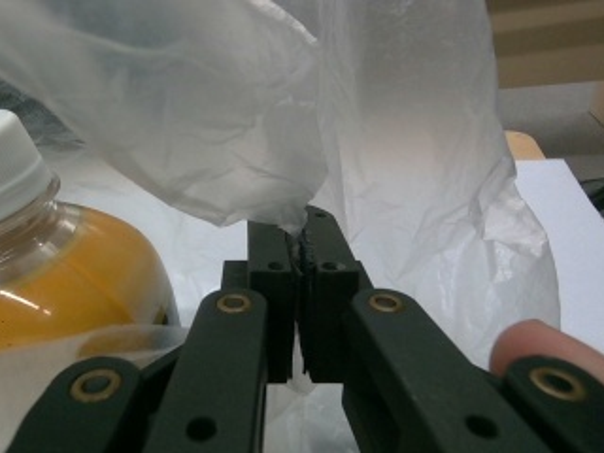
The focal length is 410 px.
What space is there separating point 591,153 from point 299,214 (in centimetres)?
189.5

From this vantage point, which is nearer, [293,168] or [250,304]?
[250,304]

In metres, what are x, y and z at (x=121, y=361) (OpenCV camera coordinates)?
(-0.027, 0.020, 0.059)

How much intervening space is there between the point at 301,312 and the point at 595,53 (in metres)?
1.614

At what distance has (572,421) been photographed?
0.053m

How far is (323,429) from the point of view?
0.182m

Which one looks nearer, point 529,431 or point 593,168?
point 529,431

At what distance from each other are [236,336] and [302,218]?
56 millimetres

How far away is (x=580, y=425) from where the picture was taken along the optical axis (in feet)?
0.173

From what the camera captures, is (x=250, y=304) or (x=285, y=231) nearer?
(x=250, y=304)

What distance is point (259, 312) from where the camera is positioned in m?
0.071

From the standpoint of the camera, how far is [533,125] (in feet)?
6.204

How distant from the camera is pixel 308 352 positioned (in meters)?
0.084

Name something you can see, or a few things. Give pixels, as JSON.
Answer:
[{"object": "bottle", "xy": [34, 284]}]

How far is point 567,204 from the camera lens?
29.7 centimetres

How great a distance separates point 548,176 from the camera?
1.083 ft

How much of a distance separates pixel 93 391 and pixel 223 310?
24mm

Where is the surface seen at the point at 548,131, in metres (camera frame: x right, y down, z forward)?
(1.037, -0.404, 1.833)
